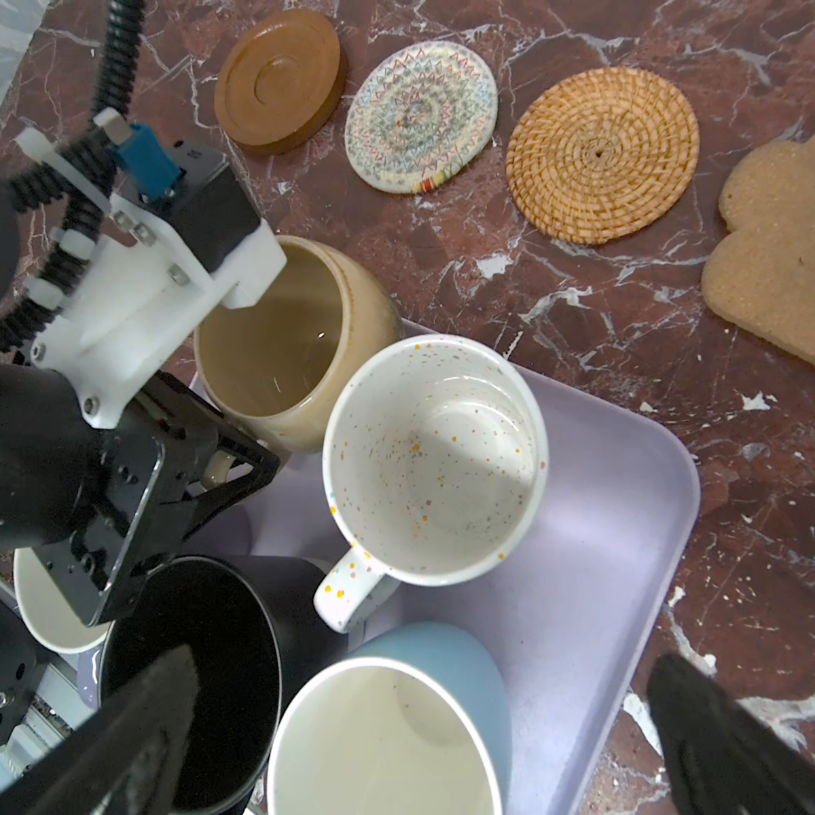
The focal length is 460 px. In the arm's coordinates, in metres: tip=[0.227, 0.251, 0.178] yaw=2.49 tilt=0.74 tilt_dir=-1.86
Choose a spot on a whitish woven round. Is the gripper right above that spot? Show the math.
Whitish woven round: pixel (420, 116)
Spot straight below the gripper: (502, 575)
Error right in the image ~ -0.042 m
Error up in the image ~ 0.279 m
Image right, in the arm's axes = (cos(yaw), sin(yaw)) = (cos(2.49), sin(2.49)) = (-0.795, 0.606)
Image up, in the arm's axes = (-sin(yaw), cos(yaw)) = (-0.606, -0.795)
Move = error right * image right + error up * image up = -0.042 * (-0.795, 0.606) + 0.279 * (-0.606, -0.795) = (-0.136, -0.247) m
New position = tip + move = (0.227, 0.251) + (-0.136, -0.247) = (0.091, 0.004) m
Length of the move = sqrt((-0.136)**2 + (-0.247)**2) = 0.282 m
Lined up (within 0.02 m)? 0.282 >= 0.02, so no
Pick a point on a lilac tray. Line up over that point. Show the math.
Lilac tray: pixel (591, 564)
Spot straight below the gripper: (502, 575)
Error right in the image ~ 0.046 m
Error up in the image ~ 0.006 m
Image right, in the arm's axes = (cos(yaw), sin(yaw)) = (cos(2.49), sin(2.49)) = (-0.795, 0.606)
Image up, in the arm's axes = (-sin(yaw), cos(yaw)) = (-0.606, -0.795)
Move = error right * image right + error up * image up = 0.046 * (-0.795, 0.606) + 0.006 * (-0.606, -0.795) = (-0.040, 0.023) m
New position = tip + move = (0.227, 0.251) + (-0.040, 0.023) = (0.187, 0.274) m
Length of the move = sqrt((-0.040)**2 + 0.023**2) = 0.046 m
Lined up to begin with (within 0.02 m)? 0.046 >= 0.02, so no
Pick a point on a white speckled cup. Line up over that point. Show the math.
White speckled cup: pixel (435, 459)
Spot straight below the gripper: (502, 575)
Error right in the image ~ -0.036 m
Error up in the image ~ 0.061 m
Image right, in the arm's axes = (cos(yaw), sin(yaw)) = (cos(2.49), sin(2.49)) = (-0.795, 0.606)
Image up, in the arm's axes = (-sin(yaw), cos(yaw)) = (-0.606, -0.795)
Move = error right * image right + error up * image up = -0.036 * (-0.795, 0.606) + 0.061 * (-0.606, -0.795) = (-0.008, -0.070) m
New position = tip + move = (0.227, 0.251) + (-0.008, -0.070) = (0.219, 0.181) m
Length of the move = sqrt((-0.008)**2 + (-0.070)**2) = 0.070 m
Lined up to begin with (within 0.02 m)? 0.070 >= 0.02, so no
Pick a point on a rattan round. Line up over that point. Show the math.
Rattan round: pixel (602, 155)
Spot straight below the gripper: (502, 575)
Error right in the image ~ 0.069 m
Error up in the image ~ 0.226 m
Image right, in the arm's axes = (cos(yaw), sin(yaw)) = (cos(2.49), sin(2.49)) = (-0.795, 0.606)
Image up, in the arm's axes = (-sin(yaw), cos(yaw)) = (-0.606, -0.795)
Move = error right * image right + error up * image up = 0.069 * (-0.795, 0.606) + 0.226 * (-0.606, -0.795) = (-0.192, -0.138) m
New position = tip + move = (0.227, 0.251) + (-0.192, -0.138) = (0.035, 0.113) m
Length of the move = sqrt((-0.192)**2 + (-0.138)**2) = 0.236 m
Lined up to begin with (within 0.02 m)? 0.236 >= 0.02, so no
